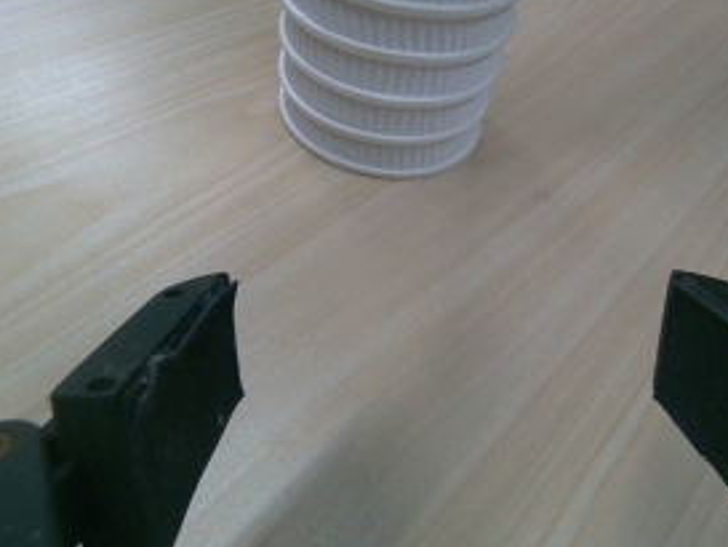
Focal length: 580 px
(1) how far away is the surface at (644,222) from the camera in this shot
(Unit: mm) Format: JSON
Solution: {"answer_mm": 204}
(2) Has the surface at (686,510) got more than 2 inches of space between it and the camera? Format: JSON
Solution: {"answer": true}
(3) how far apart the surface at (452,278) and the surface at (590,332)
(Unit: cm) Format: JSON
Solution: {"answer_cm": 4.5}
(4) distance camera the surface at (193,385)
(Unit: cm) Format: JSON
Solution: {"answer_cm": 8.0}
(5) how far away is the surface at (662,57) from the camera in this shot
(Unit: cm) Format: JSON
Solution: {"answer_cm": 28.4}
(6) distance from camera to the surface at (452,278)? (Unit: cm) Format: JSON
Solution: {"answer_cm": 17.8}
